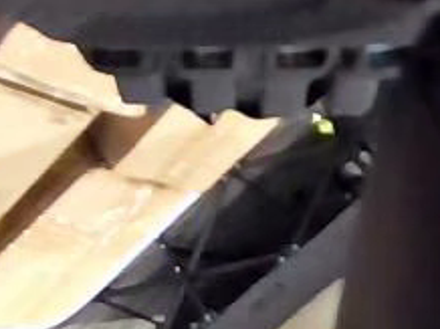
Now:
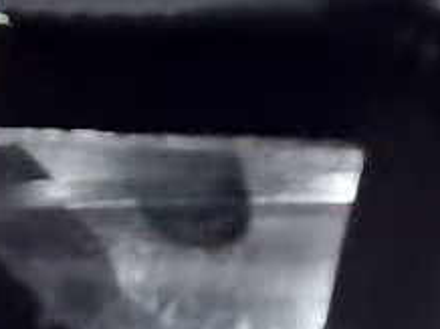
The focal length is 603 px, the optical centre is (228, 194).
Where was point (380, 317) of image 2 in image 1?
on the gripper
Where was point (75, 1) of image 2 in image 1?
on the gripper
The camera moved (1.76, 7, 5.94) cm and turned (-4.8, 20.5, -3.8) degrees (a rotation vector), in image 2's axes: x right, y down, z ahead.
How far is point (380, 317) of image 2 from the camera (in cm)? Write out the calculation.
Same point in image 1: it moves with the camera, so can't triangulate
Depth ≈ 6.6 cm
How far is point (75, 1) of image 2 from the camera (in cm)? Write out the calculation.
Same point in image 1: it moves with the camera, so can't triangulate
Depth ≈ 6.8 cm
